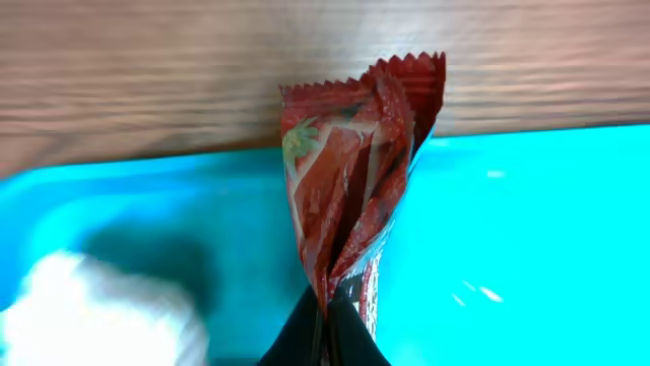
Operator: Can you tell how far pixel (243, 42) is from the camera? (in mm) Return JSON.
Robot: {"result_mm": 125}
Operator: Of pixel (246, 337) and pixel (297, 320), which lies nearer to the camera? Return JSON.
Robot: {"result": "pixel (297, 320)"}
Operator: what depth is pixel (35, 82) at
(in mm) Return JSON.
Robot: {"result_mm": 127}
